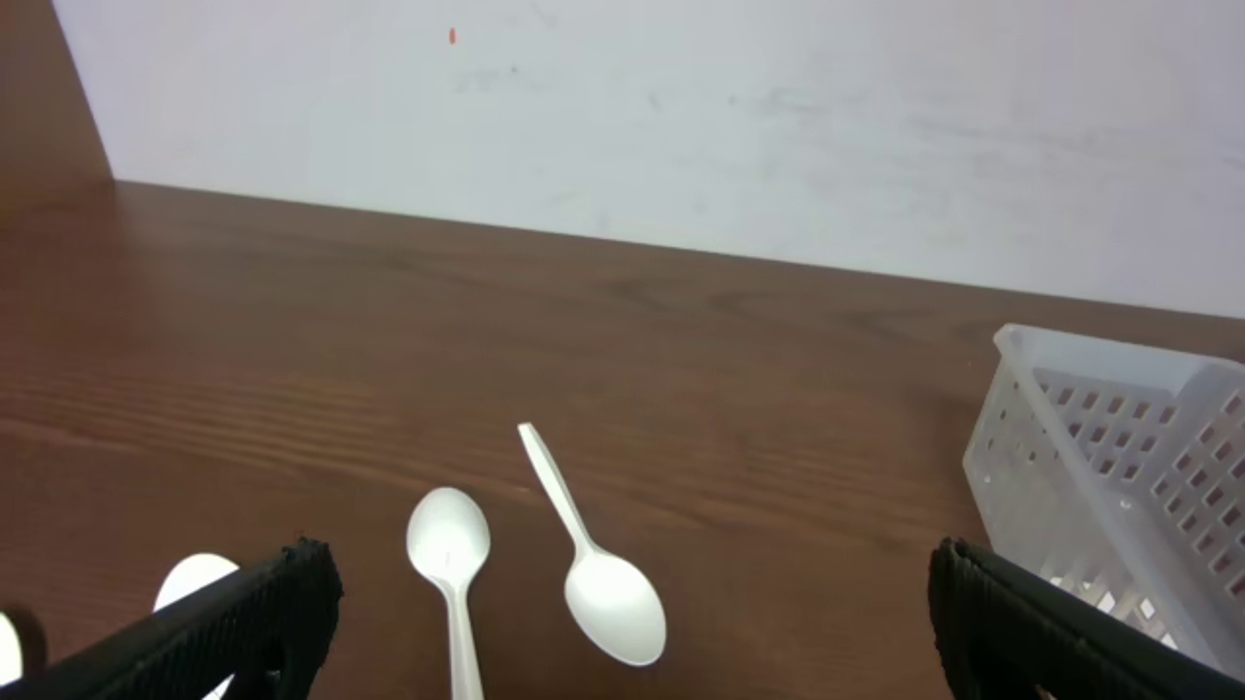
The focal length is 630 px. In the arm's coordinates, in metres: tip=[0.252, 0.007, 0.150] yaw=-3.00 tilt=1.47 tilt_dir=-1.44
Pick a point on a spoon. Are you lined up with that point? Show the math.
Spoon: pixel (611, 595)
Where the gripper would land if lowered straight down: below the image
Offset right in the image: about 0.011 m
Offset up in the image: about 0.110 m
Image right, in the arm's axes = (cos(yaw), sin(yaw)) = (cos(-3.00), sin(-3.00)) = (-0.990, -0.141)
Image up, in the arm's axes = (-sin(yaw), cos(yaw)) = (0.141, -0.990)
Move = offset right * image right + offset up * image up = 0.011 * (-0.990, -0.141) + 0.110 * (0.141, -0.990) = (0.005, -0.110) m
Target = tip + move = (0.252, 0.007) + (0.005, -0.110) = (0.257, -0.103) m
Length of the move = sqrt(0.005^2 + (-0.110)^2) = 0.110 m
Lined up (within 0.02 m)? 0.110 >= 0.02, so no
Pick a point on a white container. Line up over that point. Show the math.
White container: pixel (1103, 420)
Where the gripper would land if lowered straight down: below the image
Offset right in the image: about 0.281 m
Offset up in the image: about 0.213 m
Image right, in the arm's axes = (cos(yaw), sin(yaw)) = (cos(-3.00), sin(-3.00)) = (-0.990, -0.141)
Image up, in the arm's axes = (-sin(yaw), cos(yaw)) = (0.141, -0.990)
Move = offset right * image right + offset up * image up = 0.281 * (-0.990, -0.141) + 0.213 * (0.141, -0.990) = (-0.248, -0.250) m
Target = tip + move = (0.252, 0.007) + (-0.248, -0.250) = (0.004, -0.243) m
Length of the move = sqrt((-0.248)^2 + (-0.250)^2) = 0.352 m
Lined up to begin with (within 0.02 m)? 0.352 >= 0.02, so no
